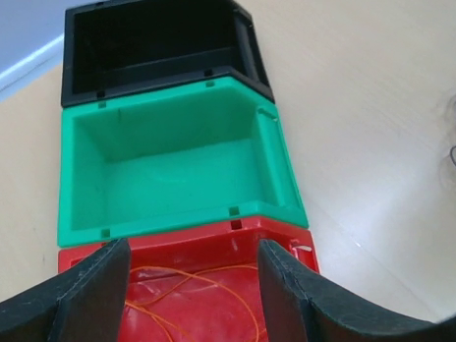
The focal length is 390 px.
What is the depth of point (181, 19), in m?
0.39
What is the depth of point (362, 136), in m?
0.36
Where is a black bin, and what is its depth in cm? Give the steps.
Pixel: (172, 36)
Opposite edges: (64, 47), (255, 40)
Size in pixels = √((255 − 64)² + (47 − 40)²) = 191 px
Physical size ≈ 18.2 cm
Depth = focal length × physical size ÷ size in pixels = 390 × 18.2 ÷ 191 = 37.2 cm
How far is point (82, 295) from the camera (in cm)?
9.5
